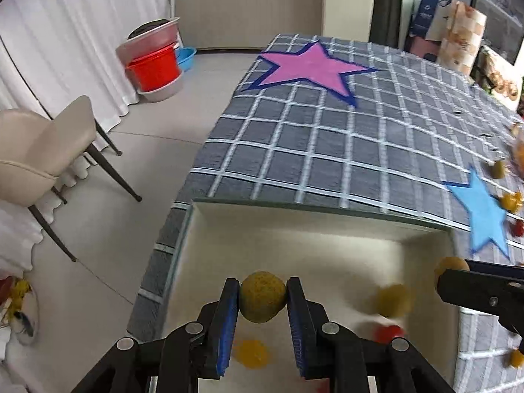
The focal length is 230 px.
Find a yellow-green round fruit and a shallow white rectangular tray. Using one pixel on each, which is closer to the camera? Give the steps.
Yellow-green round fruit: at (261, 299), depth ≈ 10.8 cm
Shallow white rectangular tray: at (342, 255), depth ≈ 17.1 cm
Depths: 10.8 < 17.1
Closer: yellow-green round fruit
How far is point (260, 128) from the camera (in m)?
0.24
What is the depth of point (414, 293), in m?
0.15
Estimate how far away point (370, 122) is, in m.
0.24
